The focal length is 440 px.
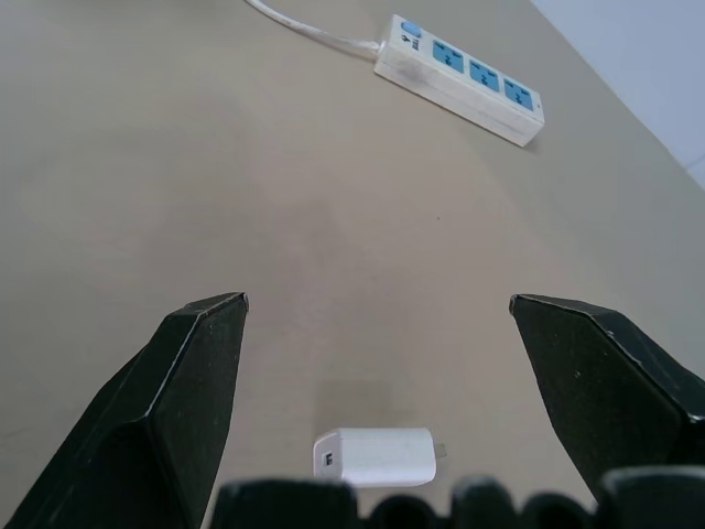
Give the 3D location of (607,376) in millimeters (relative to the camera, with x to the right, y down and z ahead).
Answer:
(42, 18, 69)

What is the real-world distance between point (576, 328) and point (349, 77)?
350 millimetres

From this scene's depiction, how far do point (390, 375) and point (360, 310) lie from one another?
0.042m

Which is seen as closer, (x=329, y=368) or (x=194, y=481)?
(x=194, y=481)

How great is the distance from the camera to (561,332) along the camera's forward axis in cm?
8.2

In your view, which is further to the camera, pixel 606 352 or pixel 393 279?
pixel 393 279

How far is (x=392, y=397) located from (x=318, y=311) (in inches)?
2.50

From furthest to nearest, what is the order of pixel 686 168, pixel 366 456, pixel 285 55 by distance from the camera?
pixel 686 168, pixel 285 55, pixel 366 456

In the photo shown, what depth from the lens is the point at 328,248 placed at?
0.278 m

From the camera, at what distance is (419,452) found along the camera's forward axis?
0.199 metres

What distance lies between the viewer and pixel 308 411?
0.728 feet

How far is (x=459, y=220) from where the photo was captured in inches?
13.64

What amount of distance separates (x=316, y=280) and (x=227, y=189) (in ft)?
0.262

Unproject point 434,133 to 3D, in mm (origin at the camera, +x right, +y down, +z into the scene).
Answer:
(80, -117, 393)

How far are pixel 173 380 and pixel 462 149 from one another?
0.381 m

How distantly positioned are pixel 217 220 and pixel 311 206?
0.208ft

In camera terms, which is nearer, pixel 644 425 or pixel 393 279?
pixel 644 425

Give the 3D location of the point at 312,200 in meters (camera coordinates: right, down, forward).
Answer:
(-0.023, -0.042, 0.293)

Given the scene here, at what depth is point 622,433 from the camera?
0.220 ft

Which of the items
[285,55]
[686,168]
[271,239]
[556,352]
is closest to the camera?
[556,352]

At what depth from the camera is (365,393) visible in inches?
9.35

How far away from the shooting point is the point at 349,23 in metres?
0.418

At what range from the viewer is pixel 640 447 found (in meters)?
0.064
